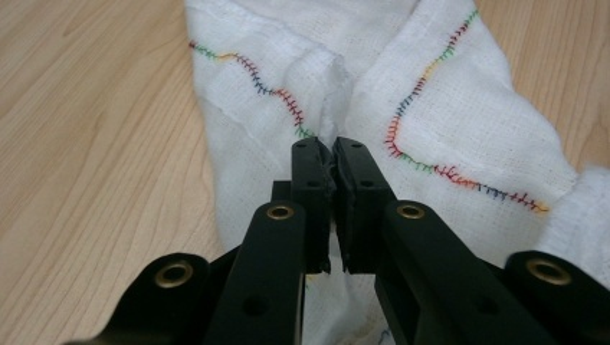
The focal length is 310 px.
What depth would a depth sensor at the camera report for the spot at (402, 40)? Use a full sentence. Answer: The spot at (402, 40) lies at roughly 16.2 cm from the camera.
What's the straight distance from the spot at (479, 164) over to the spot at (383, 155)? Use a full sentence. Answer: Measured in 3D, the distance from the spot at (479, 164) to the spot at (383, 155) is 3.7 cm.
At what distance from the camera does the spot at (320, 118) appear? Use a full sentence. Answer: The distance from the camera to the spot at (320, 118) is 12.7 cm.
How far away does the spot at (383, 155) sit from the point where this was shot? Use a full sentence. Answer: From where the picture was taken, the spot at (383, 155) is about 13.4 cm away.
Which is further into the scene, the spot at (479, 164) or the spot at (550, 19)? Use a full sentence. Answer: Of the pair the spot at (479, 164) and the spot at (550, 19), the one farther out is the spot at (550, 19).
